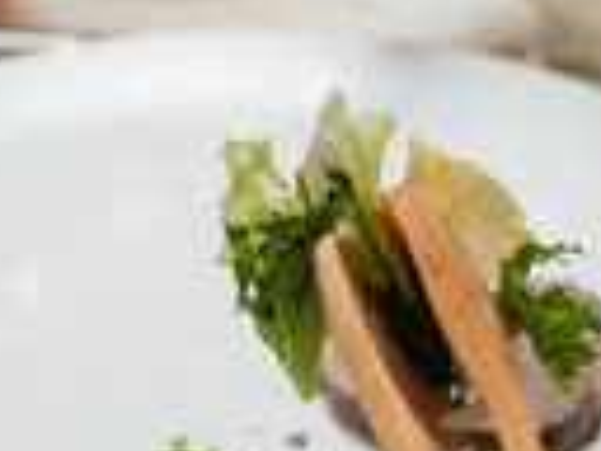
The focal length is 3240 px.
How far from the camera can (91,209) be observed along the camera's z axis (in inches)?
42.6

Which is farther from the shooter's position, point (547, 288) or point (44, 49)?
point (44, 49)

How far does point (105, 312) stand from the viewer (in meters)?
1.03

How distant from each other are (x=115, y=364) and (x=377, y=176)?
12 cm

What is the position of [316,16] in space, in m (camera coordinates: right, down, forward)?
(0.01, -0.08, 1.24)

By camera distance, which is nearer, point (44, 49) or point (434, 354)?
point (434, 354)

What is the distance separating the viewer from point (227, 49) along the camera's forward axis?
116 cm

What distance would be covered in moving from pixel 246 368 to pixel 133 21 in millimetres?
268

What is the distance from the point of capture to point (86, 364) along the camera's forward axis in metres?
1.00

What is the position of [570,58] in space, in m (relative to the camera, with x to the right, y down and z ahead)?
(0.10, -0.06, 1.20)

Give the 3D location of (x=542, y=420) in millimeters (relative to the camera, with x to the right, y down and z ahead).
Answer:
(70, 57, 936)

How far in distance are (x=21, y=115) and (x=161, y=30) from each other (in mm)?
122

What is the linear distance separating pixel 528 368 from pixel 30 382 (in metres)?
0.16

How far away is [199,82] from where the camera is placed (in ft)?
3.77

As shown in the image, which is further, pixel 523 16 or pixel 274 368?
pixel 523 16

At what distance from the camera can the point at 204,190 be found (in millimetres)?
1096

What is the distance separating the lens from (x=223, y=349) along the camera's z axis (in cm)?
101

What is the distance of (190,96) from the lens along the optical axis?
1.14m

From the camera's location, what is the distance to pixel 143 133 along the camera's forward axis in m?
1.12

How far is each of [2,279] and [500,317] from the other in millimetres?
189
